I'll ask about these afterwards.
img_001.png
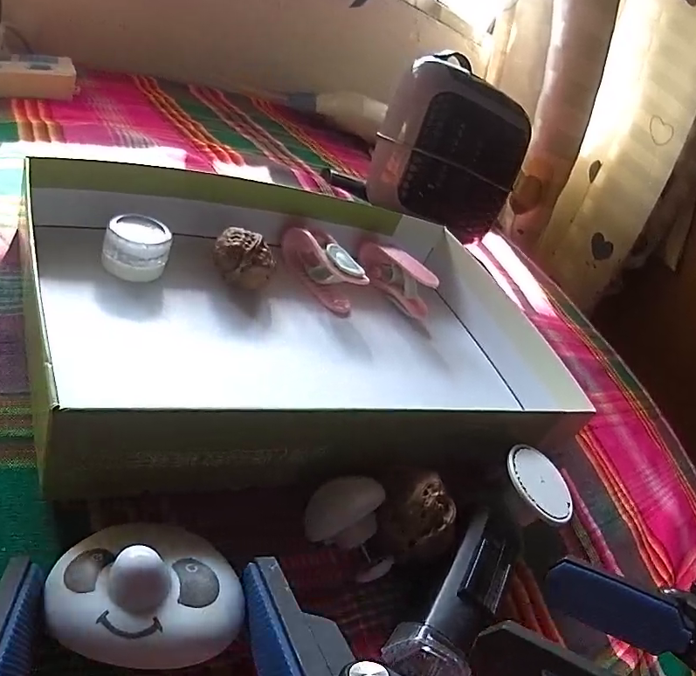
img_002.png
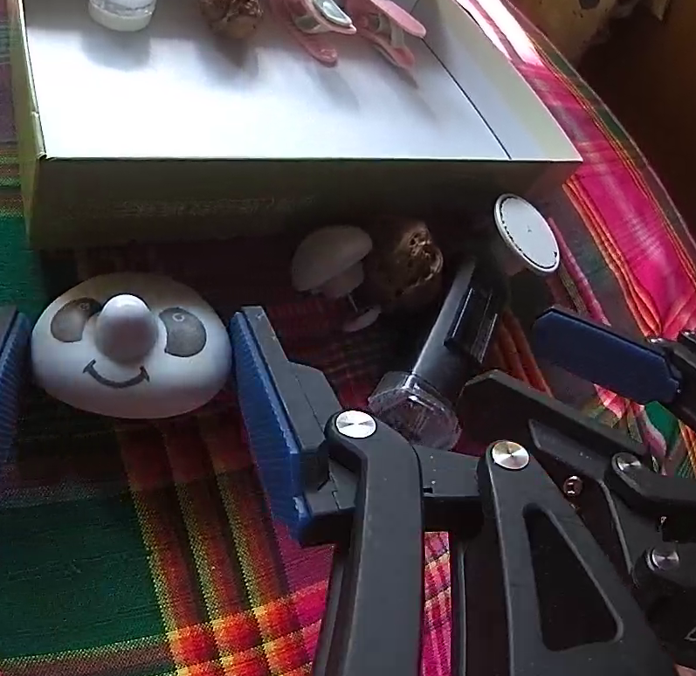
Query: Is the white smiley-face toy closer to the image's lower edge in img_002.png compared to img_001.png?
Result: no
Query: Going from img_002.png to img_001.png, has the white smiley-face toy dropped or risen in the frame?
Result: dropped
